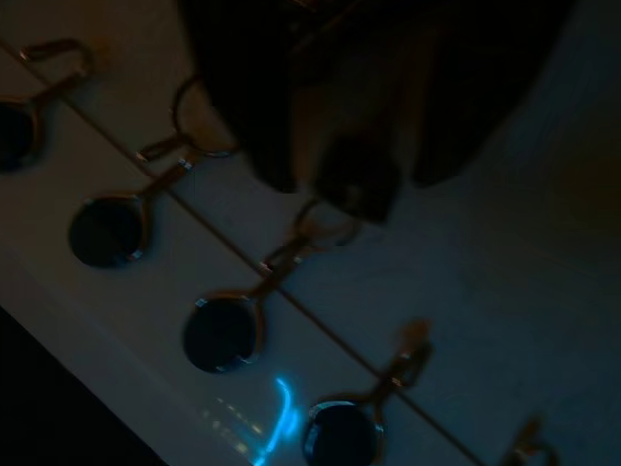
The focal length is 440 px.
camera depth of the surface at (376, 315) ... 11.9 cm
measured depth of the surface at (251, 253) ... 12.2 cm
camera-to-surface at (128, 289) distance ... 12.1 cm
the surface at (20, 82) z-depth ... 12.8 cm
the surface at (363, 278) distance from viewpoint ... 12.1 cm
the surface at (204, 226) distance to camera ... 12.3 cm
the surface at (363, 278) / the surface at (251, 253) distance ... 3.2 cm
